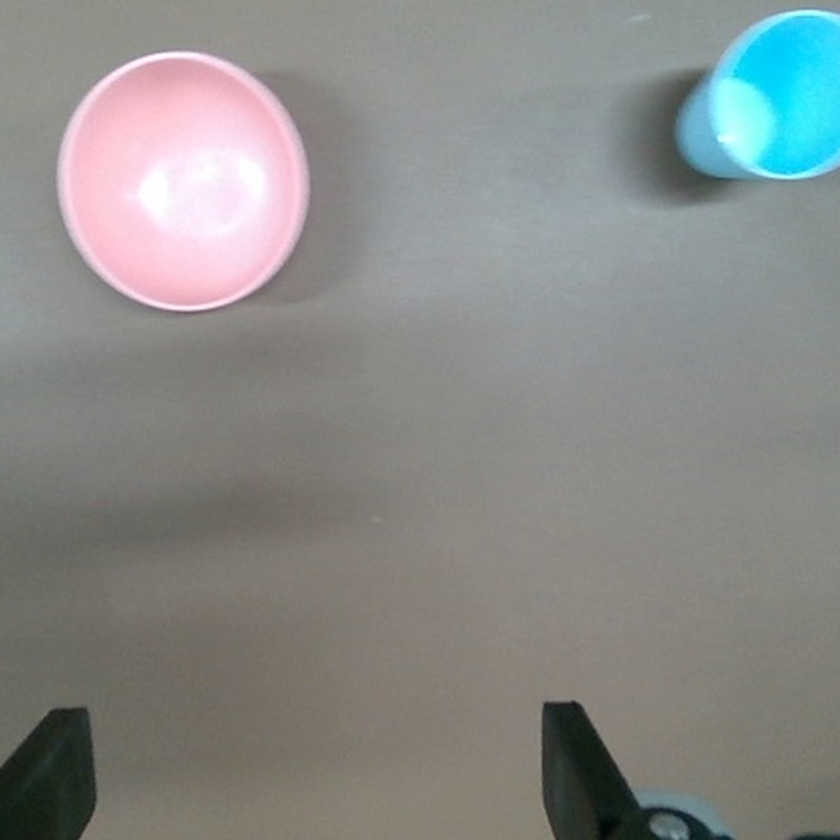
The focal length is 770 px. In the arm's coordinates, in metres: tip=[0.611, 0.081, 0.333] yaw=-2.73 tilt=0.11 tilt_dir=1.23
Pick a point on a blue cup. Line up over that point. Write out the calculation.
Blue cup: pixel (789, 105)
Going straight down, the gripper lands at: (389, 425)
Gap right in the image ≈ 0.226 m
Gap up in the image ≈ 0.184 m
Image right, in the arm's axes = (cos(yaw), sin(yaw)) = (cos(-2.73), sin(-2.73)) = (-0.916, -0.400)
Image up, in the arm's axes = (-sin(yaw), cos(yaw)) = (0.400, -0.916)
Move = gap right × image right + gap up × image up = 0.226 × (-0.916, -0.400) + 0.184 × (0.400, -0.916) = (-0.133, -0.259) m
Goal = tip + move = (0.611, 0.081) + (-0.133, -0.259) = (0.478, -0.178) m
Distance to move = √((-0.133)² + (-0.259)²) = 0.291 m
Lined up before the move (within 0.02 m)? 0.291 ≥ 0.02, so no
